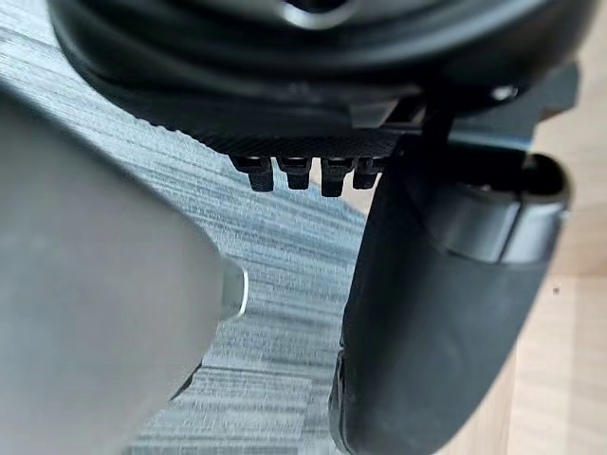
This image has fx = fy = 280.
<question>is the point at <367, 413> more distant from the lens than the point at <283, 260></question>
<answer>no</answer>
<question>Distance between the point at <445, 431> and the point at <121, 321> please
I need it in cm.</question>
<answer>8.5 cm</answer>
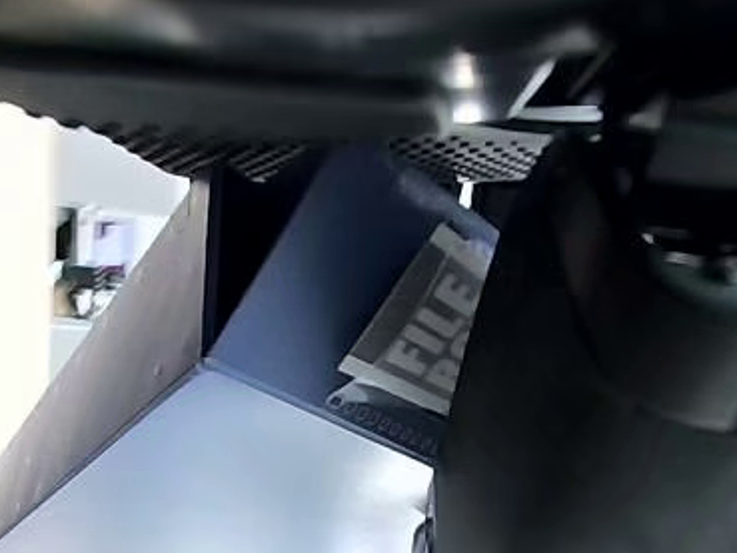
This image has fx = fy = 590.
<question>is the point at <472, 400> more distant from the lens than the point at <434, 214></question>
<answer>no</answer>
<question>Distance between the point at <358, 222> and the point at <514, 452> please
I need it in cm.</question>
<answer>4.0 cm</answer>
